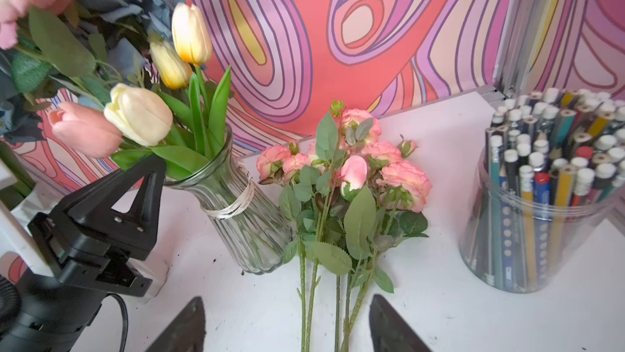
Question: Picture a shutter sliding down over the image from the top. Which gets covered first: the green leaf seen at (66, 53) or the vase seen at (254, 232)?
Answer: the green leaf

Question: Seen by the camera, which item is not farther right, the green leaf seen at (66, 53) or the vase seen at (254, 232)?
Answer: the green leaf

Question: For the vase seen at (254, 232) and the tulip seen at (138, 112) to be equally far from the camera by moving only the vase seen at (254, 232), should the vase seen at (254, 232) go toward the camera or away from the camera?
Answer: toward the camera

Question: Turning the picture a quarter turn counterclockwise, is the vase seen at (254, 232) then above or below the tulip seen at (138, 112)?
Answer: above

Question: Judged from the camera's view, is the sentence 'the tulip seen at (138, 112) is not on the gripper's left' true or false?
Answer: false

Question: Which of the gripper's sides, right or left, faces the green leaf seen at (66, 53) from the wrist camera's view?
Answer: left

